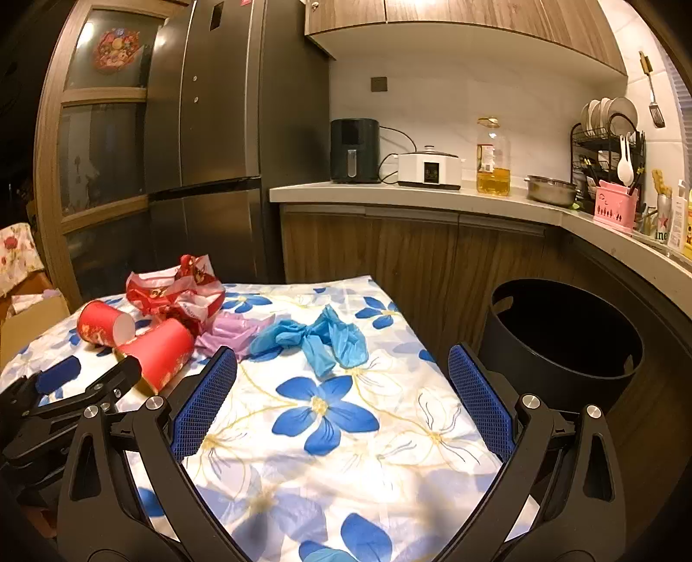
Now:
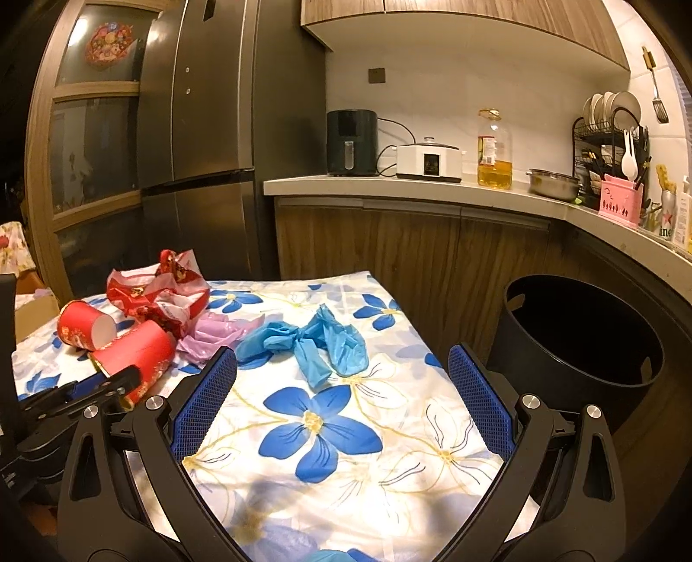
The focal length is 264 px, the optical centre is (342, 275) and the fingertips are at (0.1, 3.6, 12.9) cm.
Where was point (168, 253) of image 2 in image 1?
[188, 257]
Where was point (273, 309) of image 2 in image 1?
[282, 310]
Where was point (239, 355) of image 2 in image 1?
[253, 350]
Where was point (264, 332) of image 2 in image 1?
[276, 329]
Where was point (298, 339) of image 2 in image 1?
[305, 335]
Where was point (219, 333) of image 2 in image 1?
[236, 330]
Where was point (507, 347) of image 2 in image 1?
[494, 346]
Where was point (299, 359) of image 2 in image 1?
[307, 353]
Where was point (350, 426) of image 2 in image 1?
[351, 409]
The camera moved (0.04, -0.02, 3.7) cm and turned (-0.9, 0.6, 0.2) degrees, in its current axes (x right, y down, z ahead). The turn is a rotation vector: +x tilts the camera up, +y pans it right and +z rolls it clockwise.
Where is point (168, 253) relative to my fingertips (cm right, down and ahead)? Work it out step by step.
Match in image 1: (188, 257)
Lens distortion: too large to triangulate
Depth by eye ≈ 24.6 cm
Right of the camera ≈ -19.3 cm
Down from the camera ≈ -2.4 cm
Offset = (right, down, depth) − fingertips = (-19.3, -2.4, 24.6) − (0.1, 3.6, 12.9) = (-19.4, -6.0, 11.7) cm
If I closed now, would that point be between the fingertips? no
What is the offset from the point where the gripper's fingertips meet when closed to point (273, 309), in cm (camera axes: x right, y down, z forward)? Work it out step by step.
Match in image 1: (282, 310)
Lens distortion: small
Without the rotation = (282, 310) rotated by (0.9, -0.6, -0.2) degrees = (279, 306)
Parallax in x = 279 − 273 = 6 px, too small to triangulate
Depth by eye ≈ 37.8 cm
Right of the camera ≈ -10.1 cm
Down from the camera ≈ 5.1 cm
Offset = (right, down, depth) − fingertips = (-10.1, 5.1, 37.8) − (0.1, 3.6, 12.9) = (-10.2, 1.5, 24.9) cm
If I closed now, would that point be between the fingertips? no
